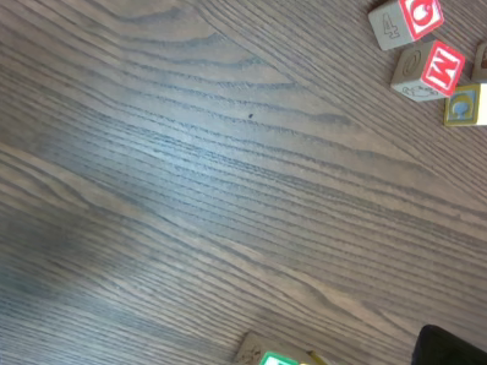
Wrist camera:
To fit around the pale block at (x=427, y=71), the fingers should spread four centimetres.
The range from the camera to the pale block at (x=427, y=71) is twenty-seven centimetres.
